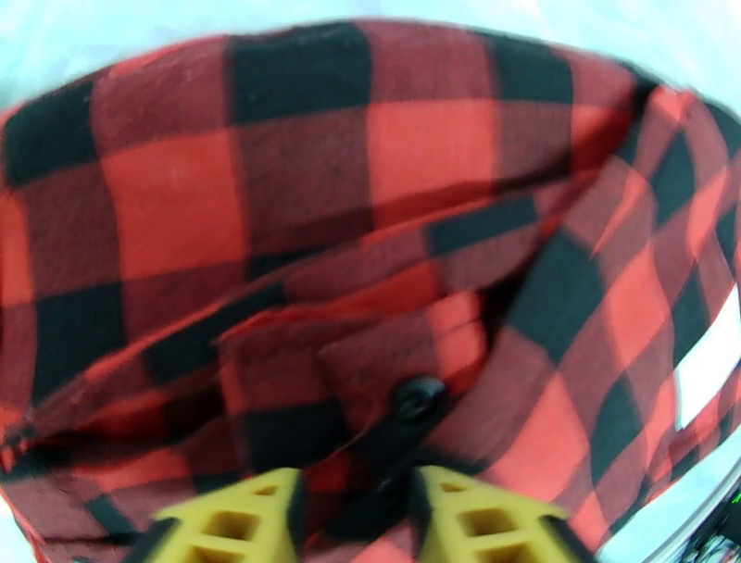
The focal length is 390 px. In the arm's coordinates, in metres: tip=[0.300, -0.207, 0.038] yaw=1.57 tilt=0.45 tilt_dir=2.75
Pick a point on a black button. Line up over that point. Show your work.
Black button: pixel (418, 395)
Going straight down, the gripper lands at: (365, 469)
Offset right in the image: about 0.012 m
Offset up in the image: about 0.022 m
Image right, in the arm's axes = (cos(yaw), sin(yaw)) = (cos(1.57), sin(1.57)) = (0.001, 1.000)
Image up, in the arm's axes = (-sin(yaw), cos(yaw)) = (-1.000, 0.001)
Move = offset right * image right + offset up * image up = 0.012 * (0.001, 1.000) + 0.022 * (-1.000, 0.001) = (-0.022, 0.012) m
Goal = tip + move = (0.300, -0.207) + (-0.022, 0.012) = (0.278, -0.195) m
Distance to move = sqrt((-0.022)^2 + 0.012^2) = 0.025 m
Lined up already (within 0.02 m)? 0.025 >= 0.02, so no
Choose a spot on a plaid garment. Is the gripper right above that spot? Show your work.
Plaid garment: pixel (256, 231)
Going straight down, the gripper lands at: (365, 469)
Offset right in the image: about -0.028 m
Offset up in the image: about 0.063 m
Image right, in the arm's axes = (cos(yaw), sin(yaw)) = (cos(1.57), sin(1.57)) = (0.001, 1.000)
Image up, in the arm's axes = (-sin(yaw), cos(yaw)) = (-1.000, 0.001)
Move = offset right * image right + offset up * image up = -0.028 * (0.001, 1.000) + 0.063 * (-1.000, 0.001) = (-0.063, -0.028) m
Goal = tip + move = (0.300, -0.207) + (-0.063, -0.028) = (0.237, -0.235) m
Distance to move = sqrt((-0.063)^2 + (-0.028)^2) = 0.069 m
Lined up (within 0.02 m)? 0.069 >= 0.02, so no
